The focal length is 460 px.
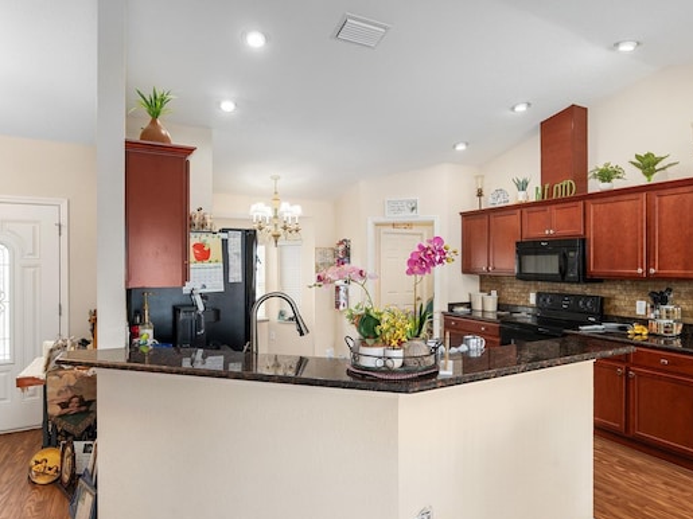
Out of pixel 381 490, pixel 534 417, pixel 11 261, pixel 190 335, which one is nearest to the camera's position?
pixel 381 490

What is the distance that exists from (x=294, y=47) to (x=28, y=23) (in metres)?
1.46

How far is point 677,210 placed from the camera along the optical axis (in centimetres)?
325

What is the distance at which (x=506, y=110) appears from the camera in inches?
163

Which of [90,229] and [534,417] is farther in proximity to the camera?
[90,229]

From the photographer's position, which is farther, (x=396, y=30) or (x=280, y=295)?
(x=396, y=30)

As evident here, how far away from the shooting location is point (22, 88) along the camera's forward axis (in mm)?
3442

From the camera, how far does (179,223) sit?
2511mm

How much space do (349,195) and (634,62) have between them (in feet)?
12.0

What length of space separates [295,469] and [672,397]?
2.73 meters

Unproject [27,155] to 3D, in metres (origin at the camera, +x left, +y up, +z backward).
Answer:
(2.76, 0.91, -4.21)

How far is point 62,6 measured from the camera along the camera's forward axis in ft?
8.41

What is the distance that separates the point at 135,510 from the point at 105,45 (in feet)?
7.27

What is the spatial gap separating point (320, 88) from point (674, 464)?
3758 millimetres

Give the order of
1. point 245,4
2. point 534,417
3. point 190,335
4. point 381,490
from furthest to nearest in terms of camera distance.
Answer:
point 190,335 > point 245,4 > point 534,417 > point 381,490

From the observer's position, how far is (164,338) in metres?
3.26

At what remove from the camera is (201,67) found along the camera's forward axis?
10.6 feet

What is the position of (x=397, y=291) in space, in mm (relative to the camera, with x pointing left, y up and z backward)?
(-689, -420, -6084)

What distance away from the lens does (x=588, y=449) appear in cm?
232

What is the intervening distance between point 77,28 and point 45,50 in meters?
0.38

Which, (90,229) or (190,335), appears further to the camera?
(90,229)

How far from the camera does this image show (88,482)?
8.15 feet

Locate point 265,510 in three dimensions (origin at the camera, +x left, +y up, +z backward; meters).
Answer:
(0.33, -1.04, -1.93)
